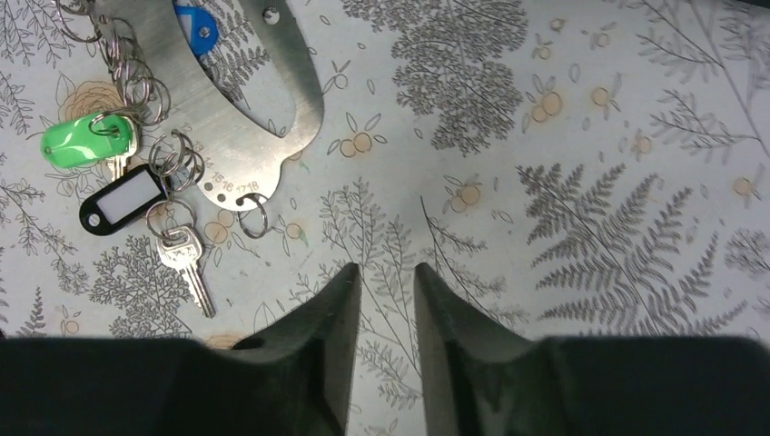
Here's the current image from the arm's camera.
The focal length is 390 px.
**Question:** What's the sideways correction so the jaws line up with the bare key at (185, 263)?
**Answer:** 10.9 centimetres left, roughly.

**Question:** How far are you from the white label at (123, 203)? Measure from the fingertips.
**Answer:** 14.8 centimetres away.

**Question:** How far are the pincers' tips from the blue tag at (195, 22)?
**Answer:** About 15.5 centimetres straight-line.

**Question:** how far from the green-tagged key at (77, 140) are the gripper tips right now
**Answer:** 17.2 centimetres.

